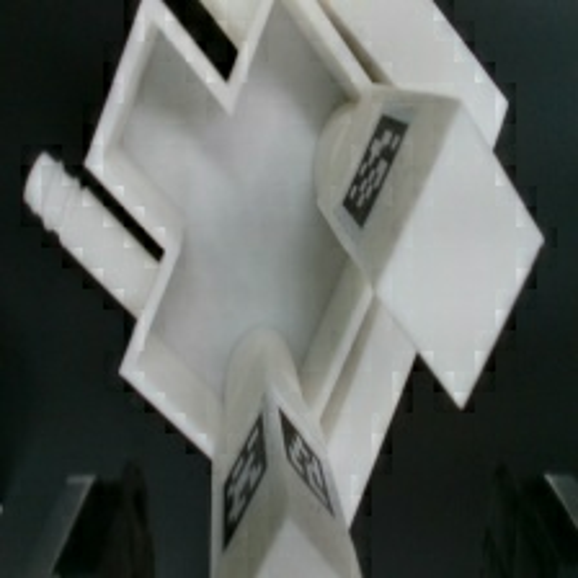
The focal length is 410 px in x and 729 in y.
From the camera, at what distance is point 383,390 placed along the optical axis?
0.551ft

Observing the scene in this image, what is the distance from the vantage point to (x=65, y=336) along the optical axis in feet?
0.563

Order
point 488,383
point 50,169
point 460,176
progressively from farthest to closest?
point 488,383
point 50,169
point 460,176

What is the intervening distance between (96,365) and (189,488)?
0.172ft

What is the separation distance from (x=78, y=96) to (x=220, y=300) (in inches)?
2.79

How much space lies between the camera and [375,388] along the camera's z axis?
0.549 ft

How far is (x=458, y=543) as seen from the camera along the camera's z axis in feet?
0.744

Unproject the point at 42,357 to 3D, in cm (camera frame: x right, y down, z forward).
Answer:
(-10.5, 1.7, 17.1)

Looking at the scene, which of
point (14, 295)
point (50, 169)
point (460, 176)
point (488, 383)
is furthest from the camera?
point (488, 383)

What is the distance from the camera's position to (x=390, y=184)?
0.348 feet

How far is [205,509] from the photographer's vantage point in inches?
7.71

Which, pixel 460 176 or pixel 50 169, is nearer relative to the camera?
pixel 460 176

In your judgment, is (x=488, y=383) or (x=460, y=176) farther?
(x=488, y=383)

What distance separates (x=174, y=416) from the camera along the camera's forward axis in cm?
15.5

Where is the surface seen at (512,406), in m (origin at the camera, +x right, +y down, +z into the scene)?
(0.116, 0.037, 0.217)

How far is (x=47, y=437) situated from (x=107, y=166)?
8.2cm

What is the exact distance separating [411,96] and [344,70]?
3.8cm

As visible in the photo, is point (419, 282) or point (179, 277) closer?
point (419, 282)

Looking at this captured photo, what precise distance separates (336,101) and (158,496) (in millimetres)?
130

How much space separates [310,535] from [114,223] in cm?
10.0

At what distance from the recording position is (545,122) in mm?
193

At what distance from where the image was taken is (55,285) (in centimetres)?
16.7

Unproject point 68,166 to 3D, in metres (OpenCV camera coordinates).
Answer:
(-0.088, -0.026, 0.161)
